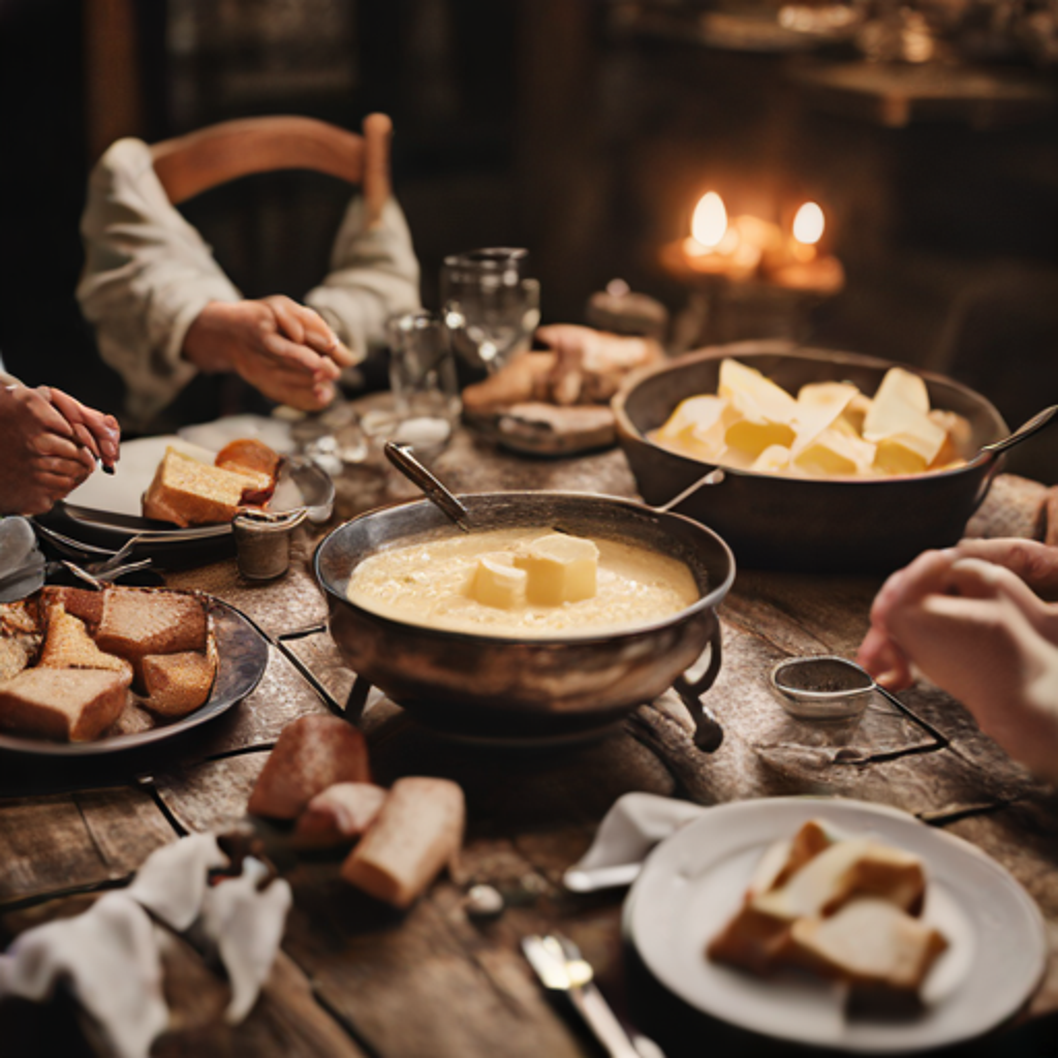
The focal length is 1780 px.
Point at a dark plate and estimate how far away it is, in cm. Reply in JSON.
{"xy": [174, 538], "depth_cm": 133.3}
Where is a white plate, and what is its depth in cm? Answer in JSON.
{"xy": [808, 1005], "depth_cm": 89.3}
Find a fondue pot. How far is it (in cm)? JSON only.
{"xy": [530, 666], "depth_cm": 101.5}
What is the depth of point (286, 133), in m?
1.883
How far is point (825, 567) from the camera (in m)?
1.364
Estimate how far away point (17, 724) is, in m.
1.069
